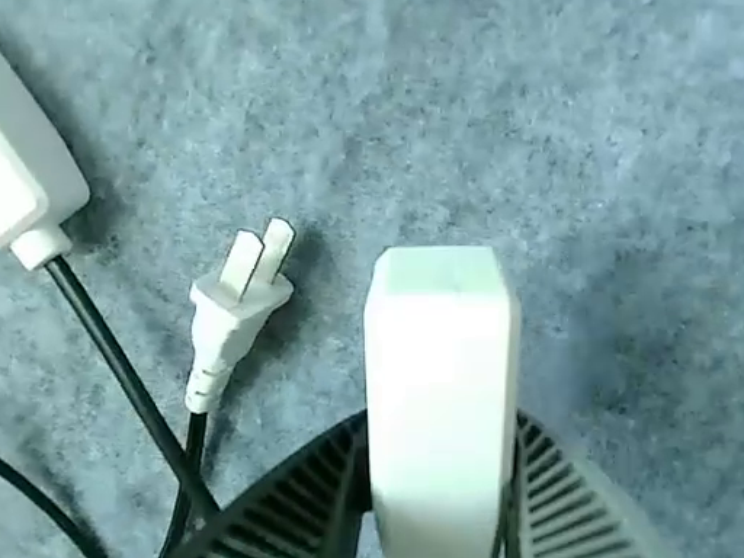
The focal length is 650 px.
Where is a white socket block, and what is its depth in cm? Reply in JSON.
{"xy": [443, 308], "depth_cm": 9.6}
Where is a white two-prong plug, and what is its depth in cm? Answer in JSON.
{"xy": [236, 298], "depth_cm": 14.4}
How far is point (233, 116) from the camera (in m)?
0.15
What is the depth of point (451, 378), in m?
0.10
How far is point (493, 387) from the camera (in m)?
0.10
